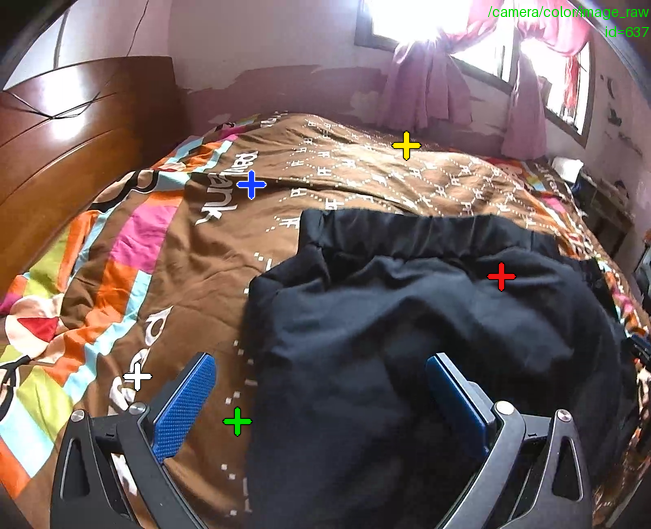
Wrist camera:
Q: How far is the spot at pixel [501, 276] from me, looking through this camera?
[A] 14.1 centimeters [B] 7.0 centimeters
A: A
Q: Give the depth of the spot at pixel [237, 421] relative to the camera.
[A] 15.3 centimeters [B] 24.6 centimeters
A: A
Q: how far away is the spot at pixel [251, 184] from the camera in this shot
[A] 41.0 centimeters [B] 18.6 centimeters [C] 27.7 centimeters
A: A
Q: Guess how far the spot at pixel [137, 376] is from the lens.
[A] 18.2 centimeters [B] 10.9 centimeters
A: A
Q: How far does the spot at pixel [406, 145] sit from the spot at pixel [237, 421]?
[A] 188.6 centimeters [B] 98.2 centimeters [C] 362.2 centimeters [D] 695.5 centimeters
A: B
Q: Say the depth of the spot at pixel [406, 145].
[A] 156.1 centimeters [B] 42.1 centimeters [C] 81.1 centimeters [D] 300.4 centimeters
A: C
